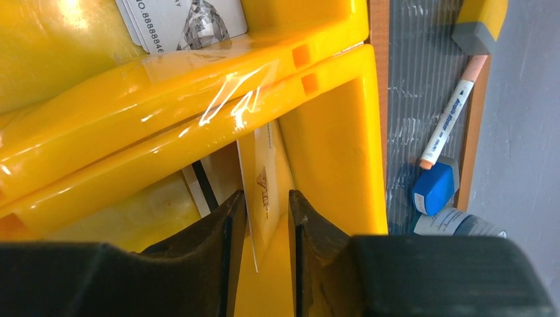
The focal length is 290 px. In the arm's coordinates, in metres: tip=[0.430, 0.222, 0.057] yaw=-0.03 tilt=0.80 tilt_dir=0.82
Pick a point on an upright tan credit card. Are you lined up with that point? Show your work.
Upright tan credit card: pixel (265, 174)
Spot straight below the gripper: (263, 193)
Gap right in the image ≈ 0.004 m
Gap up in the image ≈ 0.009 m
Image right, in the arm's axes = (cos(yaw), sin(yaw)) = (cos(-0.03), sin(-0.03)) = (1.000, -0.030)
Image up, in the arm's axes = (-sin(yaw), cos(yaw)) = (0.030, 1.000)
Move = gap right * image right + gap up * image up = 0.004 * (1.000, -0.030) + 0.009 * (0.030, 1.000) = (0.004, 0.009) m
New position = tip + move = (0.430, 0.222) + (0.004, 0.009) = (0.434, 0.231) m
Length of the move = sqrt(0.004^2 + 0.009^2) = 0.010 m
Lined up (within 0.02 m)? 0.010 < 0.02, so yes
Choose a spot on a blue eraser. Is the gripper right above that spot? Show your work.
Blue eraser: pixel (435, 188)
Spot straight below the gripper: (263, 193)
Gap right in the image ≈ 0.192 m
Gap up in the image ≈ -0.044 m
Image right, in the arm's axes = (cos(yaw), sin(yaw)) = (cos(-0.03), sin(-0.03)) = (1.000, -0.030)
Image up, in the arm's axes = (-sin(yaw), cos(yaw)) = (0.030, 1.000)
Move = gap right * image right + gap up * image up = 0.192 * (1.000, -0.030) + (-0.044) * (0.030, 1.000) = (0.191, -0.050) m
New position = tip + move = (0.430, 0.222) + (0.191, -0.050) = (0.621, 0.172) m
Length of the move = sqrt(0.191^2 + (-0.050)^2) = 0.197 m
Lined up (within 0.02 m)? 0.197 >= 0.02, so no
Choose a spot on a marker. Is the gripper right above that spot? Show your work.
Marker: pixel (449, 122)
Spot straight below the gripper: (263, 193)
Gap right in the image ≈ 0.215 m
Gap up in the image ≈ 0.016 m
Image right, in the arm's axes = (cos(yaw), sin(yaw)) = (cos(-0.03), sin(-0.03)) = (1.000, -0.030)
Image up, in the arm's axes = (-sin(yaw), cos(yaw)) = (0.030, 1.000)
Move = gap right * image right + gap up * image up = 0.215 * (1.000, -0.030) + 0.016 * (0.030, 1.000) = (0.215, 0.010) m
New position = tip + move = (0.430, 0.222) + (0.215, 0.010) = (0.645, 0.232) m
Length of the move = sqrt(0.215^2 + 0.010^2) = 0.215 m
Lined up (within 0.02 m)? 0.215 >= 0.02, so no
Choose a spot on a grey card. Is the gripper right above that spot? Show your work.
Grey card: pixel (185, 23)
Spot straight below the gripper: (263, 193)
Gap right in the image ≈ -0.024 m
Gap up in the image ≈ 0.084 m
Image right, in the arm's axes = (cos(yaw), sin(yaw)) = (cos(-0.03), sin(-0.03)) = (1.000, -0.030)
Image up, in the arm's axes = (-sin(yaw), cos(yaw)) = (0.030, 1.000)
Move = gap right * image right + gap up * image up = -0.024 * (1.000, -0.030) + 0.084 * (0.030, 1.000) = (-0.021, 0.085) m
New position = tip + move = (0.430, 0.222) + (-0.021, 0.085) = (0.409, 0.307) m
Length of the move = sqrt((-0.021)^2 + 0.085^2) = 0.088 m
Lined up (within 0.02 m)? 0.088 >= 0.02, so no
